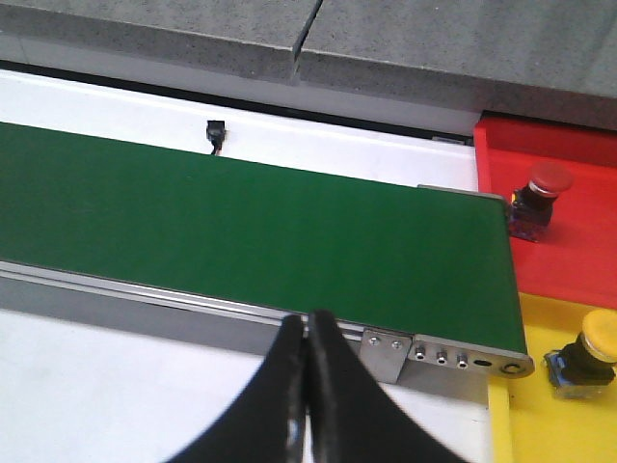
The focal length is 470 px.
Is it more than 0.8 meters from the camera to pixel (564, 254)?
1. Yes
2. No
2

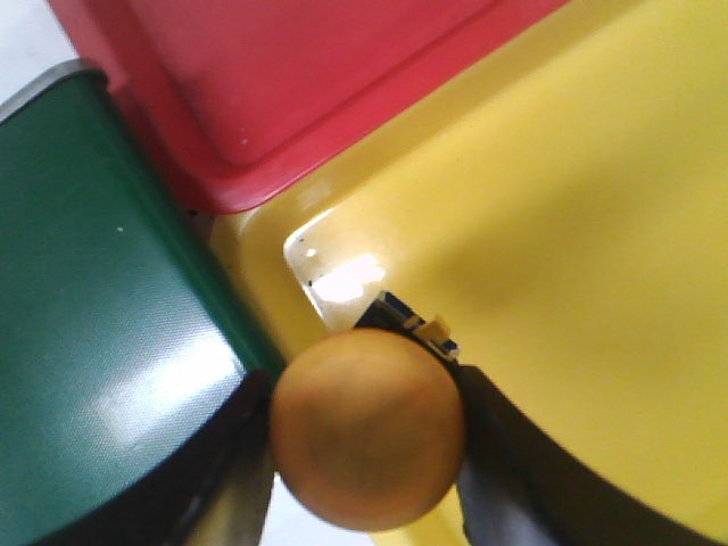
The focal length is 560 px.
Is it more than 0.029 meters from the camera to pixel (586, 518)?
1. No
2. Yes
2

